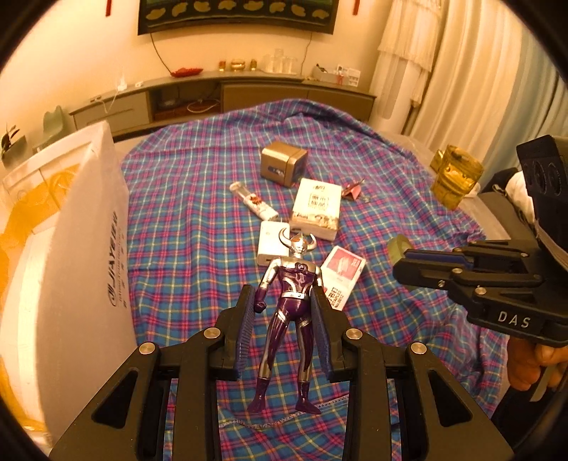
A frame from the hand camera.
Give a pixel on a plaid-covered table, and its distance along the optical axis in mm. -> (185, 220), 244 millimetres
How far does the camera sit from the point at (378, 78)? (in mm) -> 1315
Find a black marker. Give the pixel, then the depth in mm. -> can't see any black marker
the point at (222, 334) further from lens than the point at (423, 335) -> no
